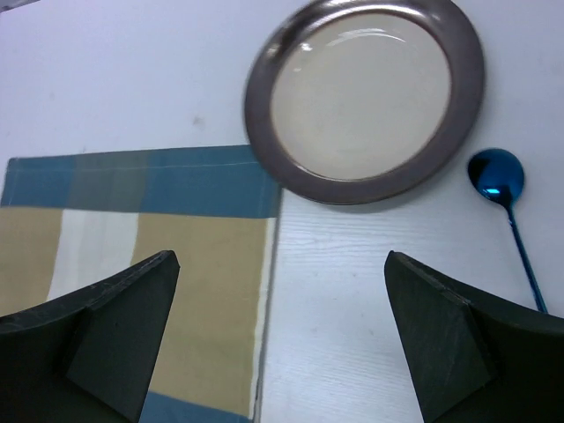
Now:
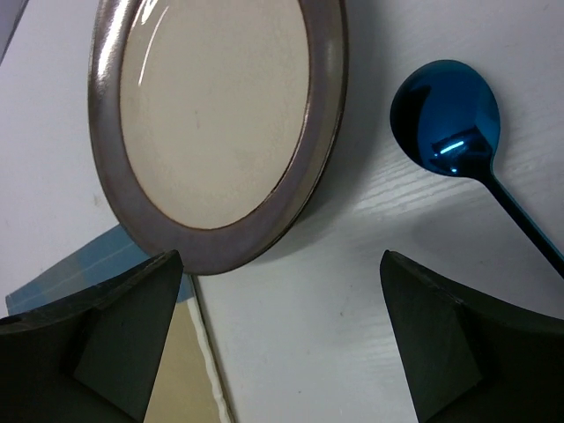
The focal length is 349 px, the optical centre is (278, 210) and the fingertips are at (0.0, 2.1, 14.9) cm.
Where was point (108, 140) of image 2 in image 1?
[260, 90]
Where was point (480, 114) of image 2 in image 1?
[513, 180]
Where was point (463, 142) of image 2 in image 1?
[498, 191]
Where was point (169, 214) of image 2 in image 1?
[291, 155]
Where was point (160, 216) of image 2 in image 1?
[283, 153]
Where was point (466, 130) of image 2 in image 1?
[502, 186]
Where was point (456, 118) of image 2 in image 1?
[499, 178]
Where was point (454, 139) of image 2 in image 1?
[495, 188]
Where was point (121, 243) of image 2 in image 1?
[217, 160]
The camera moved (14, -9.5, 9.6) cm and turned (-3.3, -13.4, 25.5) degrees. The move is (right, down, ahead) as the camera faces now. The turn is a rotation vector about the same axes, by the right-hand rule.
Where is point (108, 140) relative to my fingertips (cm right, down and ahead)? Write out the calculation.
In image 1: (260, 90)
Lens distortion: small
With the camera's turn undone = (260, 90) rotated by (3.3, 13.4, -25.5) degrees = (284, 70)
Shift in x = 284 - 108 = 176 px
Pixels from centre = 284 - 278 = 6 px
Depth = (focal length * move right - pixels from centre * move ahead) / shift = (349 * 14 - 6 * 9.6) / 176 = (4886 - 57.6) / 176 = 4828.4 / 176 = 27.4 cm
Right of the camera ~ -13.5 cm
Down from the camera ~ -5.5 cm
From the fingertips = (right, down, depth) - fingertips = (-13.5, -5.5, 27.4) - (0.0, 2.1, 14.9) = (-13.5, -7.6, 12.5) cm
Between the fingers? no
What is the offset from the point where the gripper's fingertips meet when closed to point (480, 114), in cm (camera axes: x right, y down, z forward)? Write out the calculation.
In image 1: (513, 180)
Lens distortion: small
With the camera's turn undone = (513, 180) rotated by (3.3, 13.4, -25.5) degrees = (607, 10)
Shift in x = 607 - 480 = 127 px
Pixels from centre = 607 - 278 = 329 px
Depth = (focal length * move right - pixels from centre * move ahead) / shift = (349 * 14 - 329 * 9.6) / 127 = (4886 - 3158.4) / 127 = 1727.6 / 127 = 13.6 cm
Right of the camera = (x - centre x) * depth / focal length = (480 - 278) * 13.6 / 349 = 7.9 cm
Down from the camera = (y - centre y) * depth / focal length = (114 - 210) * 13.6 / 349 = -3.7 cm
From the fingertips = (right, down, depth) - fingertips = (7.9, -3.7, 13.6) - (0.0, 2.1, 14.9) = (7.9, -5.8, -1.3) cm
Between the fingers? no
